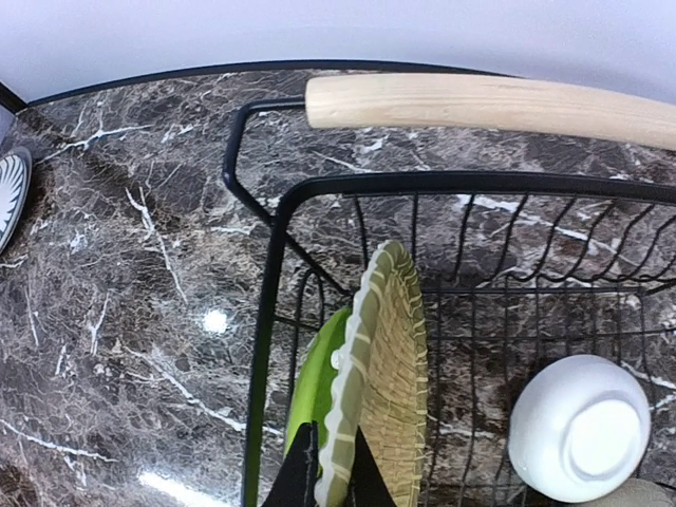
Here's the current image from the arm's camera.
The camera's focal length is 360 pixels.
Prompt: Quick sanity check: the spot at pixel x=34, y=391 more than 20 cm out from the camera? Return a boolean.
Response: true

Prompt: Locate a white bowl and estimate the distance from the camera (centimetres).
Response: x=579, y=426, 17 cm

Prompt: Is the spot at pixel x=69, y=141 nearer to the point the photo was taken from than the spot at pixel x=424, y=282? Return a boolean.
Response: false

